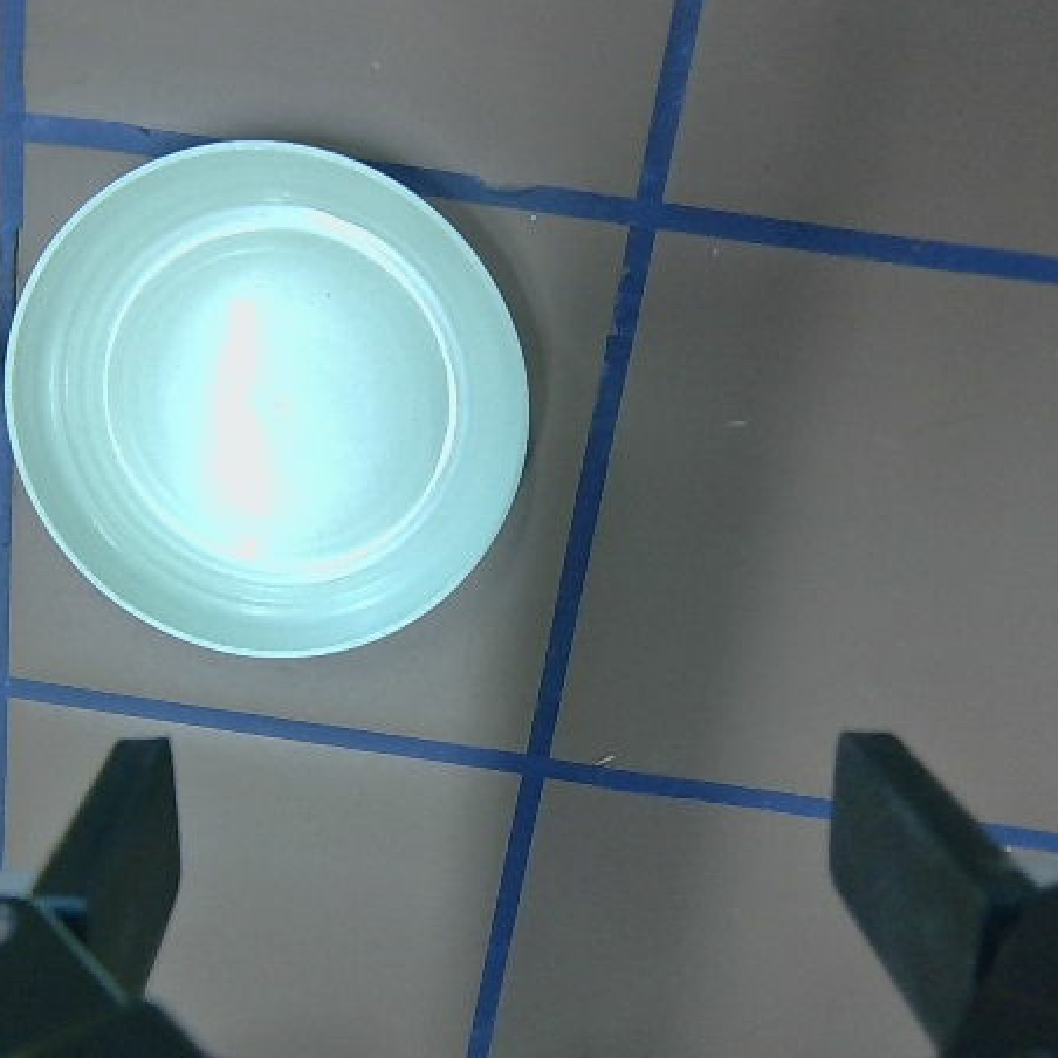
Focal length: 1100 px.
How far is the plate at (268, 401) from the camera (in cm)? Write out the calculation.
Physical size ≈ 19.5 cm
Edge pixels: (8, 399), (527, 399)
Size in the image = 527 - 8 = 519 px
Distance from the camera = focal length · physical size / size in the image = 1100 · 19.5 / 519 = 41.3 cm
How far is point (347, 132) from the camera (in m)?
0.401
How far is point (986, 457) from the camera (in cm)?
42.5
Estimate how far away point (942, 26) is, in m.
0.381
